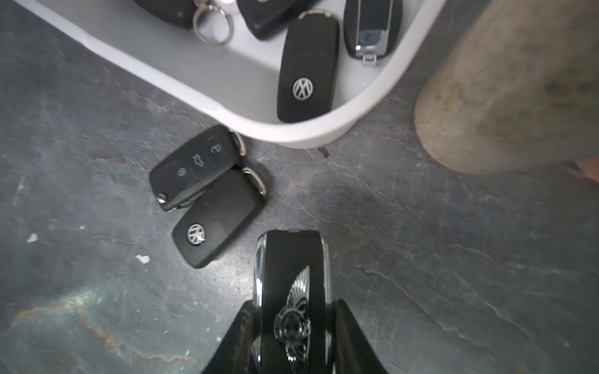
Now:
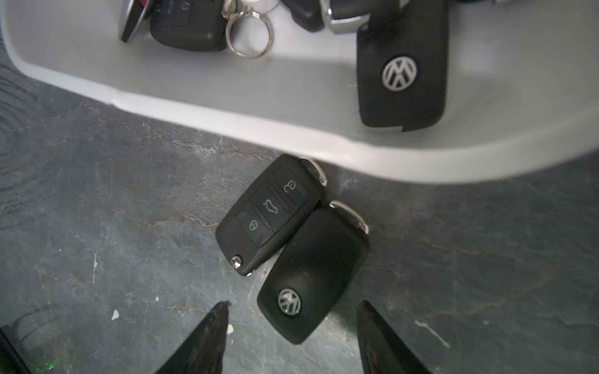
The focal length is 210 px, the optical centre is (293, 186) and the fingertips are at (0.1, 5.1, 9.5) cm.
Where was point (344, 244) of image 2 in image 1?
[244, 198]
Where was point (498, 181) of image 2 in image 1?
[350, 177]
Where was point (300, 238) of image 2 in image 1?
[215, 189]
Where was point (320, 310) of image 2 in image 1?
[218, 242]
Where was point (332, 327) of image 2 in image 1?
[227, 263]
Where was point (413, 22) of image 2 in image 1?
[314, 58]
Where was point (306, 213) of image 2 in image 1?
[224, 171]
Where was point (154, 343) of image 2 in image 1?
[70, 267]
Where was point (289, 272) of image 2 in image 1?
[201, 211]
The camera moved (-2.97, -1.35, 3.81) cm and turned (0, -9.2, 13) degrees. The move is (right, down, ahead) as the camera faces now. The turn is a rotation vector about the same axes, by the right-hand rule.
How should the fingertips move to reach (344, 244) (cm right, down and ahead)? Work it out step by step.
In image 1: (244, 198)
Lens distortion: small
Corrected for the turn = (244, 198) rotated by (0, 9.2, -13) degrees = (282, 204)
Disparity in x = 282 - 344 = -62 px
Pixels from centre = 282 - 293 = -11 px
Depth = (focal length · move right - pixels from centre · move ahead) / disparity = (210 · (-2.97) - (-11) · 3.81) / (-62) = (-623.7 - (-41.91)) / (-62) = -581.79 / (-62) = 9.4 cm
Right of the camera ≈ 2.3 cm
Down from the camera ≈ 2.4 cm
From the fingertips = (right, down, depth) - fingertips = (2.3, 2.4, 9.4) - (0.1, 5.1, 9.5) = (2.2, -2.7, -0.1) cm
Would closing now pinch that exact spot? no
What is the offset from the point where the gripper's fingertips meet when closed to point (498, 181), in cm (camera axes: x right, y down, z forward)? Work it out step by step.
In image 1: (350, 177)
Lens distortion: small
Corrected for the turn = (350, 177) rotated by (0, 9.2, -13) degrees = (384, 159)
Disparity in x = 384 - 498 = -114 px
Pixels from centre = 384 - 293 = 91 px
Depth = (focal length · move right - pixels from centre · move ahead) / disparity = (210 · (-2.97) - 91 · 3.81) / (-114) = (-623.7 - 346.71) / (-114) = -970.41 / (-114) = 8.5 cm
Right of the camera = (x - centre x) · depth / focal length = (498 - 293) · 8.5 / 210 = 8.3 cm
Down from the camera = (y - centre y) · depth / focal length = (181 - 186) · 8.5 / 210 = -0.2 cm
From the fingertips = (right, down, depth) - fingertips = (8.3, -0.2, 8.5) - (0.1, 5.1, 9.5) = (8.2, -5.3, -1.0) cm
Would closing now pinch that exact spot? no
